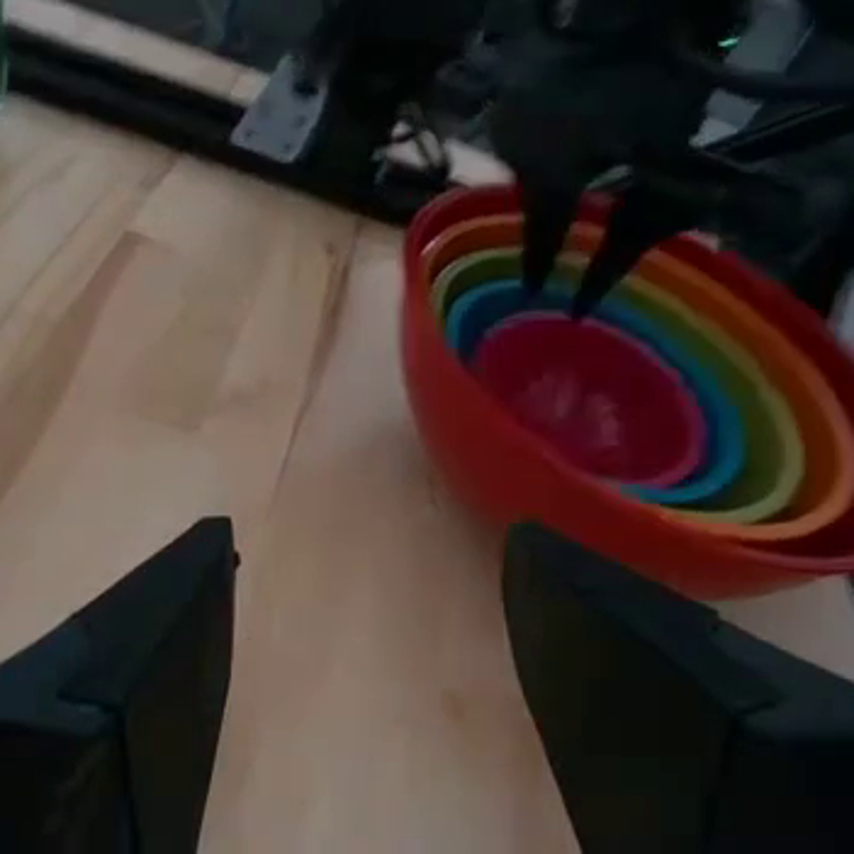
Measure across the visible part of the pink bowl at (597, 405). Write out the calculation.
Actual span ≈ 12.1 cm
Edge pixels: (496, 324), (695, 469)
Span in pixels = √((695 - 496)² + (469 - 324)²) = 246 px
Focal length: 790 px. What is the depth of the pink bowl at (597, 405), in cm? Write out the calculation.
Distance = focal length · actual span / span in pixels = 790 · 12.1 / 246 = 38.9 cm
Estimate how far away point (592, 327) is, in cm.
43.4
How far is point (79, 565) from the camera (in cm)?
32.8
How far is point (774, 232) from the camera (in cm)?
30.2
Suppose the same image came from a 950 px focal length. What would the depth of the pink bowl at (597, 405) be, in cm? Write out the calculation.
Distance = focal length · actual span / span in pixels = 950 · 12.1 / 246 = 46.7 cm
